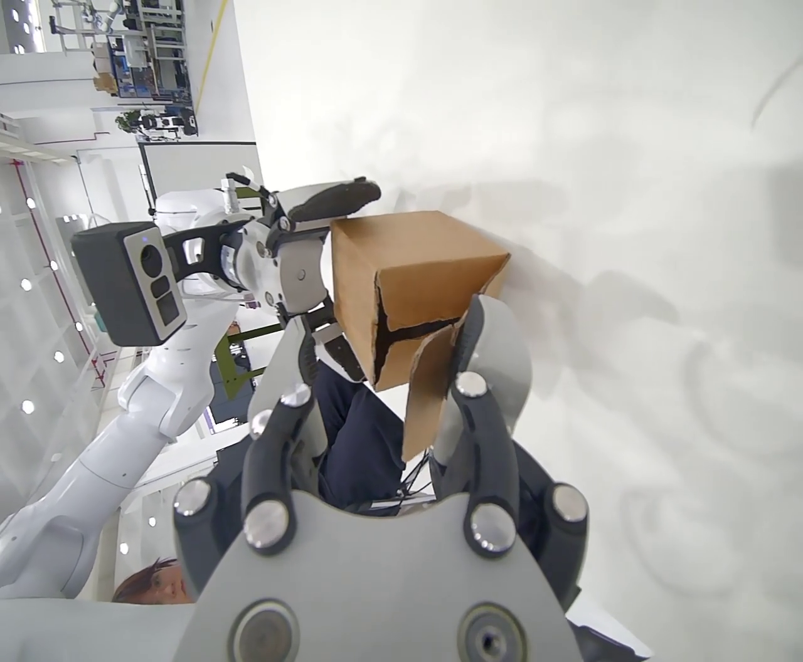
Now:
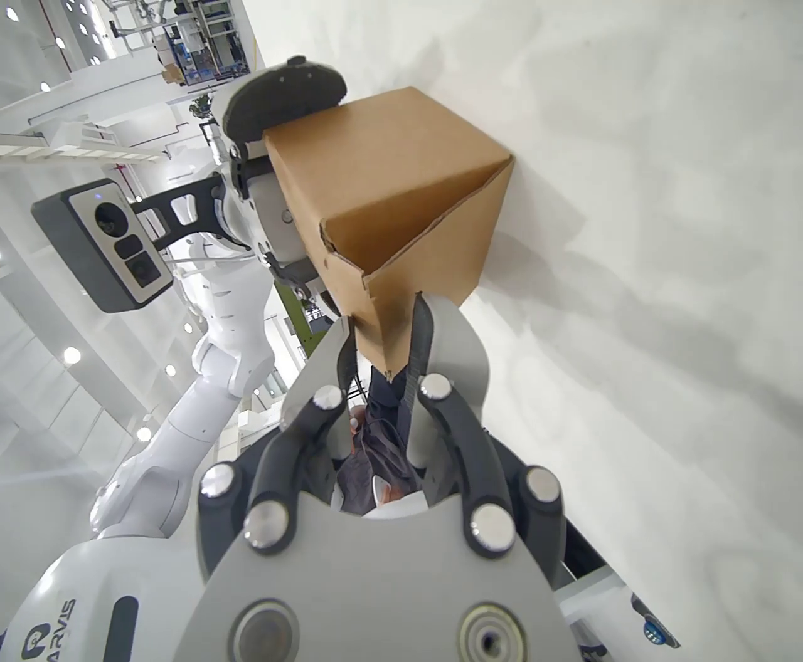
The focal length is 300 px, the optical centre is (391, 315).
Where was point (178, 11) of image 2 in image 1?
[128, 25]
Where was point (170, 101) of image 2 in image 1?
[96, 108]
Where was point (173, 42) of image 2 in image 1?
[114, 53]
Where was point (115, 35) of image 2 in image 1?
[52, 31]
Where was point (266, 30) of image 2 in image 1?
[270, 96]
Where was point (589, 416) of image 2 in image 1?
[543, 429]
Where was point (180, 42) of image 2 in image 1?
[122, 55]
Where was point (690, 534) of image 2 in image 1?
[610, 499]
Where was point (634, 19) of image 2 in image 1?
[589, 221]
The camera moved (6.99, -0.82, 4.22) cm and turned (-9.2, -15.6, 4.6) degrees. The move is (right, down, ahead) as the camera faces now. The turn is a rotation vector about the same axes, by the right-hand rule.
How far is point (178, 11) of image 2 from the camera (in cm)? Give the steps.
In image 1: (128, 25)
Lens distortion: too large to triangulate
Estimated depth: about 385.2 cm
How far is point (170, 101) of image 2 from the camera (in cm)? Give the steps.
In image 1: (96, 108)
Lens distortion: too large to triangulate
Estimated depth: about 465.1 cm
